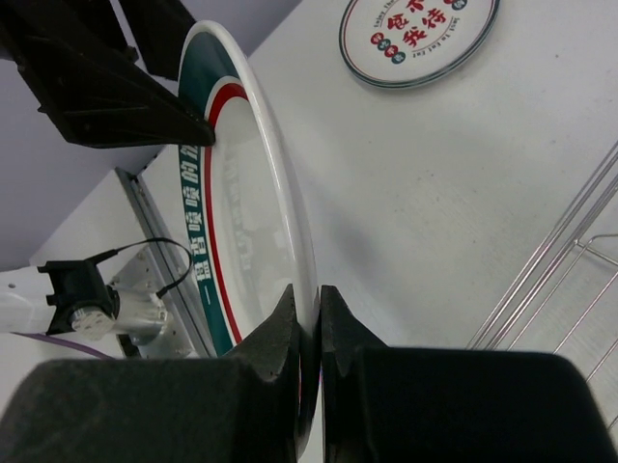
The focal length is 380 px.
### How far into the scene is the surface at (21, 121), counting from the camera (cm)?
Roughly 56.3 centimetres

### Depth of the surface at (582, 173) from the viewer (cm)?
Roughly 37.0 centimetres

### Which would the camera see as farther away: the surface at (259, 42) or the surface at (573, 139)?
The surface at (259, 42)

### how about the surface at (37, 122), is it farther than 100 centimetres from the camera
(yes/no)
No

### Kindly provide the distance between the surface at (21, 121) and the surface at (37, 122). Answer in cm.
Roughly 1.9 centimetres

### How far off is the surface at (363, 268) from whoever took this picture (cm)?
Roughly 44.8 centimetres

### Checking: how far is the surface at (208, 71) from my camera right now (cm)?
Roughly 18.2 centimetres

